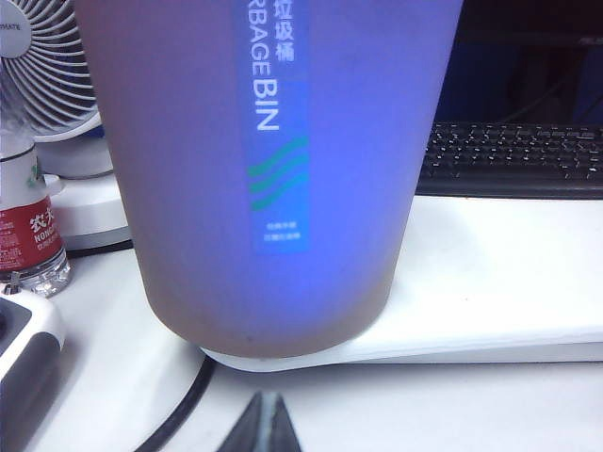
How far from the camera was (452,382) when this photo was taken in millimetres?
280

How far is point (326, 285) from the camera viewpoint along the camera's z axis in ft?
0.70

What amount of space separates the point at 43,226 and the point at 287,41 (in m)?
0.29

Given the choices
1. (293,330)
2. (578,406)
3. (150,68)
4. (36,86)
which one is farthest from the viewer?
(36,86)

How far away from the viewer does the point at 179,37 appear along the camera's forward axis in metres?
0.15

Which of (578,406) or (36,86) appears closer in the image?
(578,406)

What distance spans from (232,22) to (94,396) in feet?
0.81

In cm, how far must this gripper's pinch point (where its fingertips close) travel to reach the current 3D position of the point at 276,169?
9.9

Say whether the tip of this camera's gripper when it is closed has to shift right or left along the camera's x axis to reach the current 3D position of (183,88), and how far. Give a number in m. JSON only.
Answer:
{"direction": "left", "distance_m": 0.037}

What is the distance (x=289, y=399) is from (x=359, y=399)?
0.143 feet

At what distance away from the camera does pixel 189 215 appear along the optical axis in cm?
18.9

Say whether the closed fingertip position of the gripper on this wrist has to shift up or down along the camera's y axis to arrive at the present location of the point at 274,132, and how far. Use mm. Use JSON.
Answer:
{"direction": "up", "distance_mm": 74}

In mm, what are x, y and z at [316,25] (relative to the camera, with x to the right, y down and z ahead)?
(2, -66, 142)

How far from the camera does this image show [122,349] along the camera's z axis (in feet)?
1.01

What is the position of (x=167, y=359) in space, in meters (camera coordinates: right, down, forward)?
(-0.100, 0.093, 0.302)

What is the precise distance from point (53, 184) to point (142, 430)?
0.876 feet

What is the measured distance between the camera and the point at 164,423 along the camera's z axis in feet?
0.83

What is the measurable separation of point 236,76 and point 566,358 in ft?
0.90

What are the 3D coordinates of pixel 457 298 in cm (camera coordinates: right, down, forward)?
(9.7, 4.7, 28.3)

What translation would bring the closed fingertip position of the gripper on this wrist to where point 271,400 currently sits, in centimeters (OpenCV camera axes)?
(-1.4, 6.8, 16.7)

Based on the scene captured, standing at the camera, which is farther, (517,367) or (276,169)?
(517,367)

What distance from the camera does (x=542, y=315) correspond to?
27.1 cm

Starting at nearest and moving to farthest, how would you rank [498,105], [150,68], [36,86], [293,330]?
[150,68], [293,330], [36,86], [498,105]

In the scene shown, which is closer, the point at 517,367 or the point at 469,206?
the point at 517,367

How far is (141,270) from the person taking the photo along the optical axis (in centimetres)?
24.2

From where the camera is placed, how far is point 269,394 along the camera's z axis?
27.4cm

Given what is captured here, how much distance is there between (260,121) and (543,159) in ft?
1.27
